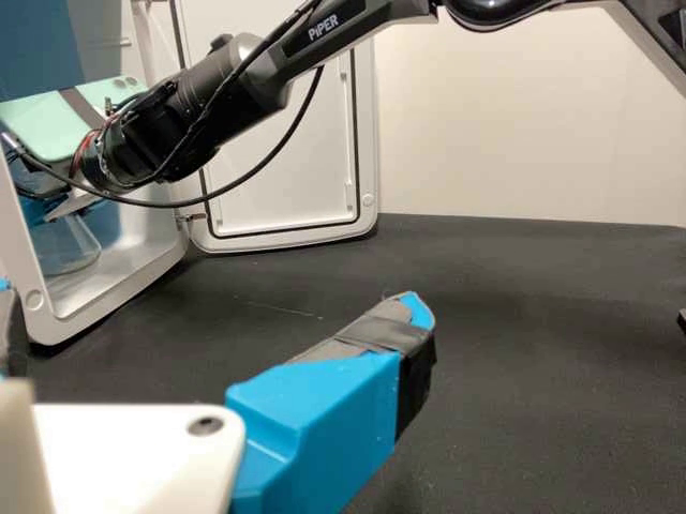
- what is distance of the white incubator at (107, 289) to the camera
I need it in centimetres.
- 53.0 cm.
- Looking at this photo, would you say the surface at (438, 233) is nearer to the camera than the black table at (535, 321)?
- No.
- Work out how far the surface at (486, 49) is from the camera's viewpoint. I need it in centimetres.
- 70.6 cm.
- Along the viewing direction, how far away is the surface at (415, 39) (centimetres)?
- 72.8 cm.
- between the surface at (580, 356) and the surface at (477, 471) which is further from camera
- The surface at (580, 356).
